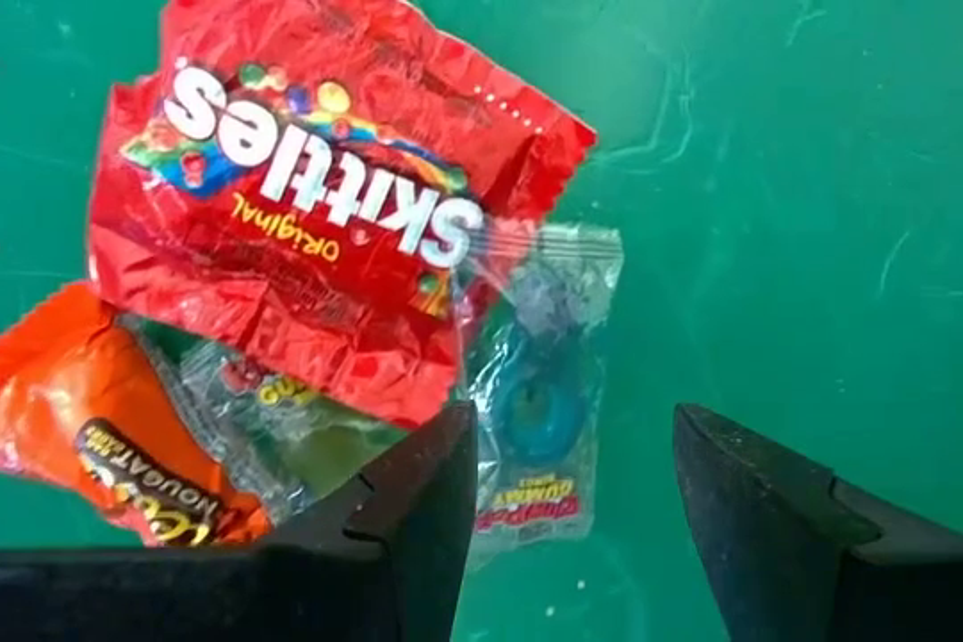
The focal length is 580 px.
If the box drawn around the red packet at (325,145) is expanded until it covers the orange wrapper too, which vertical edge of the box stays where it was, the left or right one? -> right
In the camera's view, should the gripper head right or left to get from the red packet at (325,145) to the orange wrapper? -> left
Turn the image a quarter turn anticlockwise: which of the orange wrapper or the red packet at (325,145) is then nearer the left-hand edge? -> the red packet
